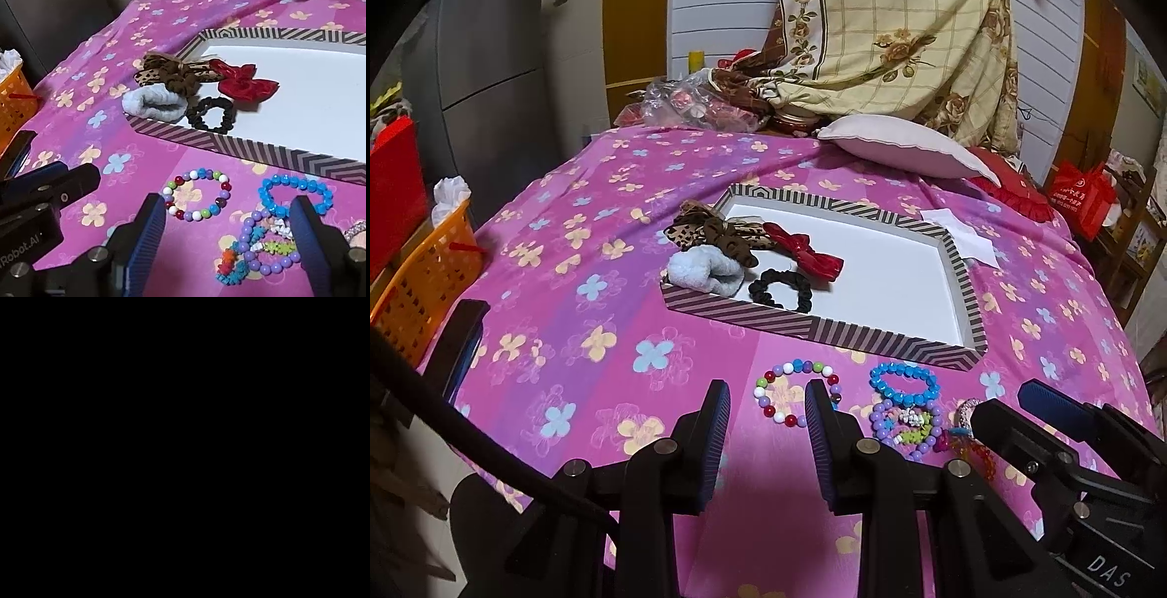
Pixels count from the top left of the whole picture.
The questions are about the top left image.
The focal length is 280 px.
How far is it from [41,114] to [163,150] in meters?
0.371

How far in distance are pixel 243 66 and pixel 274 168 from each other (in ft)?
0.591

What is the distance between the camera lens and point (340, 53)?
342 millimetres

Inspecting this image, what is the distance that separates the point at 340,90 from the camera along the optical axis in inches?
11.83

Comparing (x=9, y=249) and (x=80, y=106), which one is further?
(x=80, y=106)

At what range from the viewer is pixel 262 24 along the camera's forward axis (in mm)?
485

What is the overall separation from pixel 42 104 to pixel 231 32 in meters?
0.488

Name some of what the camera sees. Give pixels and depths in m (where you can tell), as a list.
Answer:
- black scrunchie (211,113): 0.361 m
- purple bead bracelet (260,247)

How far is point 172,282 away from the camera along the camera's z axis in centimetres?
23.3

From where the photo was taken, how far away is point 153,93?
0.342 meters

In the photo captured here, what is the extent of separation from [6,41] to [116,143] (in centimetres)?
132.5

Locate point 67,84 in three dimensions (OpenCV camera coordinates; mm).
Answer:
(-295, -155, 645)

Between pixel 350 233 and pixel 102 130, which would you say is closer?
pixel 350 233

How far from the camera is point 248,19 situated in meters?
0.525

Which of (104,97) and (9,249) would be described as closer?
(9,249)

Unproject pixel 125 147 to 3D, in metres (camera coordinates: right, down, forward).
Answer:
(-0.080, -0.001, 0.386)

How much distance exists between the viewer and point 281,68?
0.370m

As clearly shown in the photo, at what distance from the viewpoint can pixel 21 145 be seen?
504 mm
